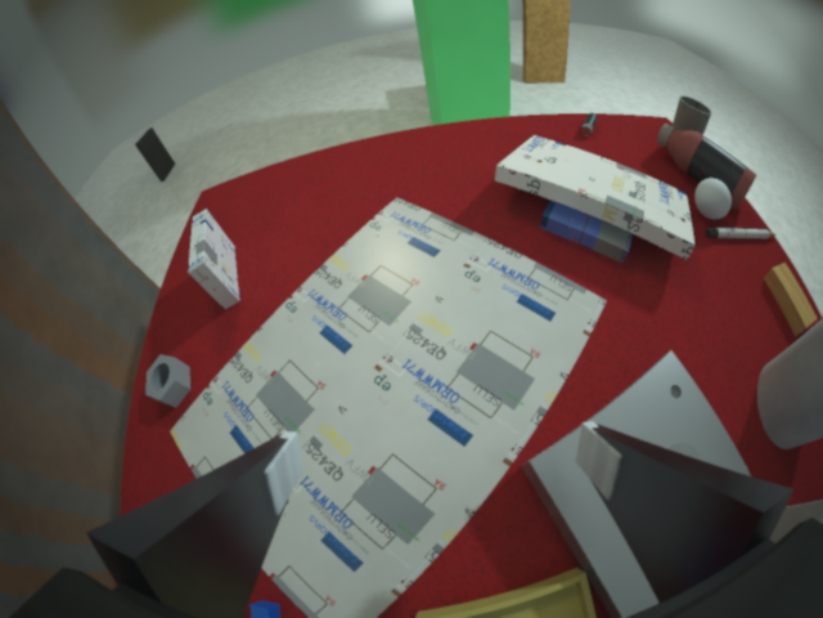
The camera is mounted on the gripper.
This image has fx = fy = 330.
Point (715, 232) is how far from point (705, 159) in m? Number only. 0.09
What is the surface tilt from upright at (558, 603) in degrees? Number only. 90
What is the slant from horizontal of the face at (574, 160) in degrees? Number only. 11
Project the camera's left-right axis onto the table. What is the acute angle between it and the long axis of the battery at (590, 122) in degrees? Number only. 56
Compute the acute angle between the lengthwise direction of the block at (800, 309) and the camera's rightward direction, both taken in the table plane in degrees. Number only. 80
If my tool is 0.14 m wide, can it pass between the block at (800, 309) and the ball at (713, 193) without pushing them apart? No.
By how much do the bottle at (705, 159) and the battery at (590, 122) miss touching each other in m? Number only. 0.08
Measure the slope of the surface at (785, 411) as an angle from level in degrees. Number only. 88
